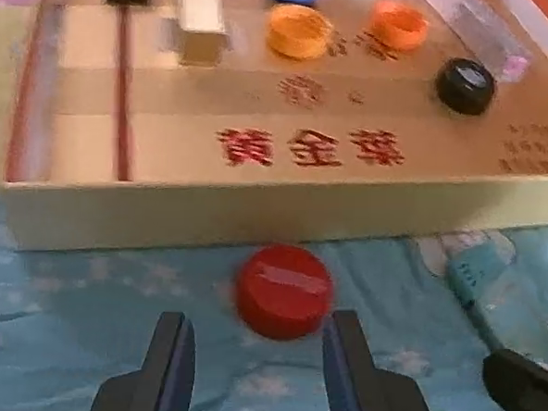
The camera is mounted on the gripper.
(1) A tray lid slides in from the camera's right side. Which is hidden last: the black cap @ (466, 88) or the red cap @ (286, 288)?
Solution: the red cap
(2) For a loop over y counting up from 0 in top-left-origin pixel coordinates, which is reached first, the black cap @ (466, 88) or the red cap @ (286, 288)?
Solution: the black cap
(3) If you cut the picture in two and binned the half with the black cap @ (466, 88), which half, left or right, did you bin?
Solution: right
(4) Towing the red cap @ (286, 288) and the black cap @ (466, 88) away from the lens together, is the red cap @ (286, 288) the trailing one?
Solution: yes
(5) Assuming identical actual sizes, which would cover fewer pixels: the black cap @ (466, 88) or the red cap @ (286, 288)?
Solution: the black cap
